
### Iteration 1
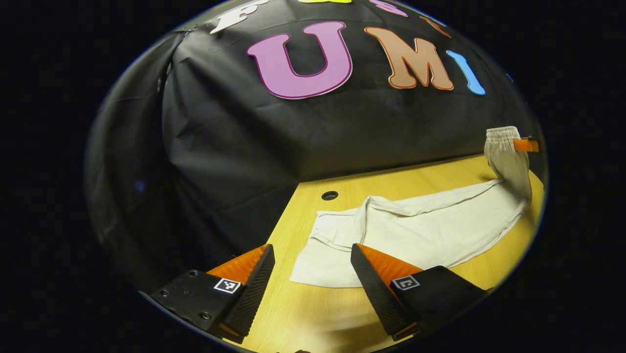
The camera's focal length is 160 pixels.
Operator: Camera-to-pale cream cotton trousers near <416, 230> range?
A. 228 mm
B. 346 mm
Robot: A.
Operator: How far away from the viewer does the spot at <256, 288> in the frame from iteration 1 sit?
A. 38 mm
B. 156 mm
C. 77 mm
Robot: C.

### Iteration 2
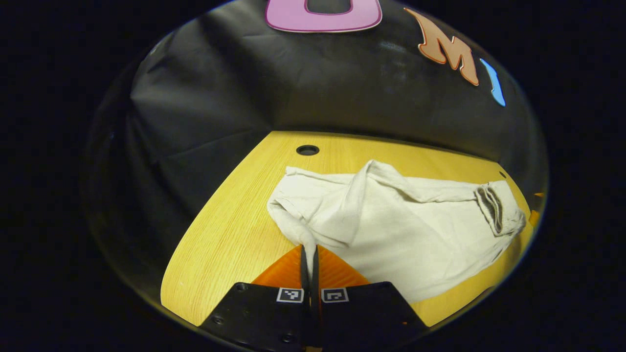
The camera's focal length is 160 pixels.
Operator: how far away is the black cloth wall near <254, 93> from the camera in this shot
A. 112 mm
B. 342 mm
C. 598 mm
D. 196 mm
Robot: B.
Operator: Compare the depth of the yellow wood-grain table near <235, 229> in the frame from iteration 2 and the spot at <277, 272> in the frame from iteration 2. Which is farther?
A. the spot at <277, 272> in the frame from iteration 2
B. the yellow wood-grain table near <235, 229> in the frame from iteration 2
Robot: B.
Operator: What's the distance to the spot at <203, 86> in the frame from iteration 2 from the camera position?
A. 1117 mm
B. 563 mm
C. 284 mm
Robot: C.
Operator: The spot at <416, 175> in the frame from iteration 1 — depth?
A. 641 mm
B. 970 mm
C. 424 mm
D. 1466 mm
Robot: C.
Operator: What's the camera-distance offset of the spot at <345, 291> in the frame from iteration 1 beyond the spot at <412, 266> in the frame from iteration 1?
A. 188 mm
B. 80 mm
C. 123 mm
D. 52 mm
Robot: B.
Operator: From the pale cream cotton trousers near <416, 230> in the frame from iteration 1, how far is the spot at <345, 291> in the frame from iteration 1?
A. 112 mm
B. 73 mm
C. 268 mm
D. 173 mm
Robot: D.
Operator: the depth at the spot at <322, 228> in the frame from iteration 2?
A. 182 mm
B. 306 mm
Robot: A.
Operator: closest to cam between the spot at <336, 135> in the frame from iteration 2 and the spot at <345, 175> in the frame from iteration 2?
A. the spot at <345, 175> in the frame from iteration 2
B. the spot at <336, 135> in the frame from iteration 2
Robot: A.
